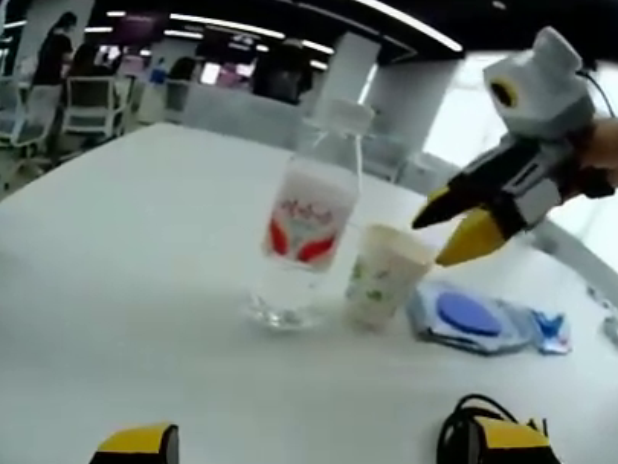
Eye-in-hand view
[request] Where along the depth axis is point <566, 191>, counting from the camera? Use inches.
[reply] roughly 7.3 in
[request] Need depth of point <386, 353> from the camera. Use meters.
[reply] roughly 0.261 m
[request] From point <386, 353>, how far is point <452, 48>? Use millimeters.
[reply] roughly 4751 mm
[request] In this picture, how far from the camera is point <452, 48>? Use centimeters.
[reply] roughly 366.5 cm
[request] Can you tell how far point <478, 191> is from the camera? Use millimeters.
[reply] roughly 242 mm
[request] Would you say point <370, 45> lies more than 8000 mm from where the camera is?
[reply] nope
